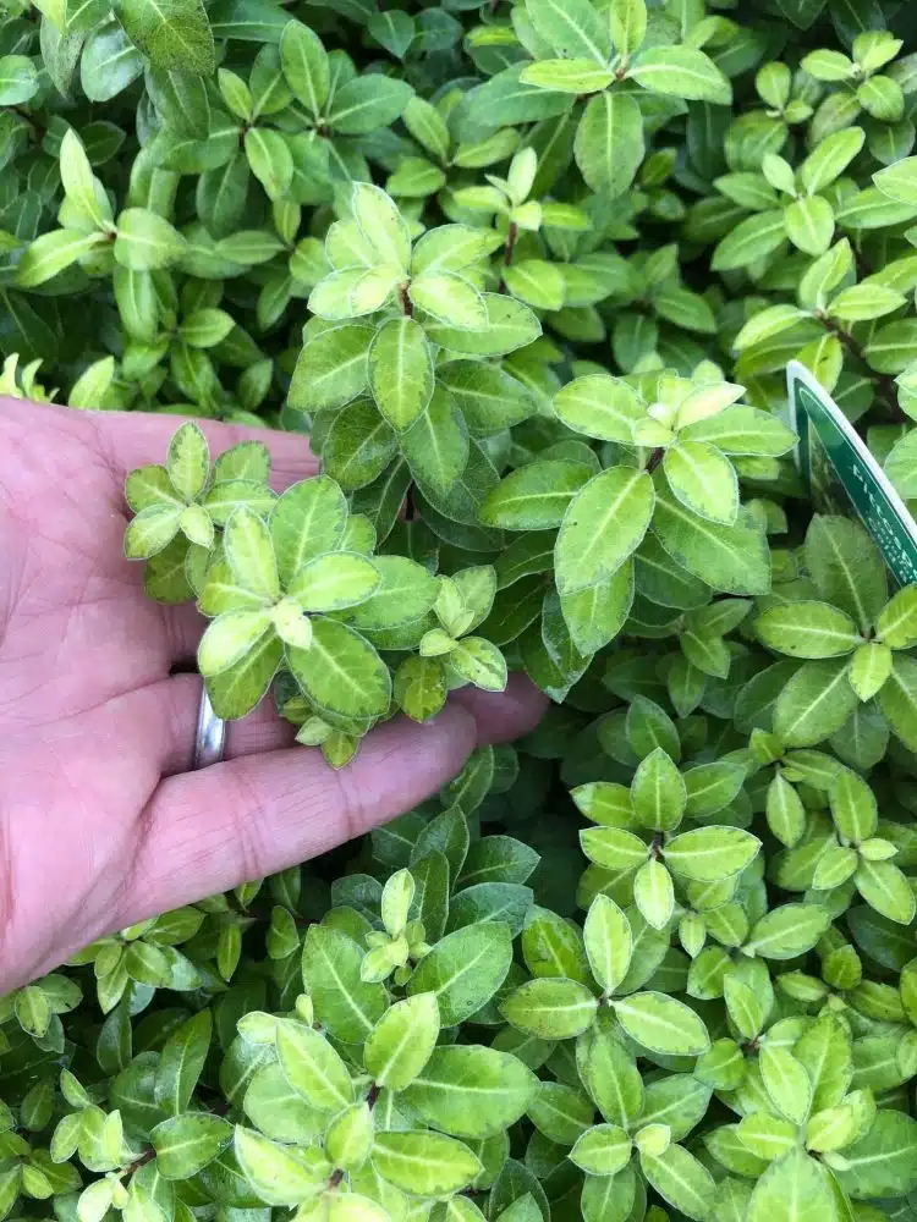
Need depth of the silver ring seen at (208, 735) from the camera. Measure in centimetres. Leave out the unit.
32.3

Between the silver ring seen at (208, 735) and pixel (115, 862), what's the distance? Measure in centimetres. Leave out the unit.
3.8

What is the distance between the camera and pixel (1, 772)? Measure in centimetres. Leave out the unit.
29.1

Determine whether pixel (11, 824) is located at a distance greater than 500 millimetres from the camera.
No

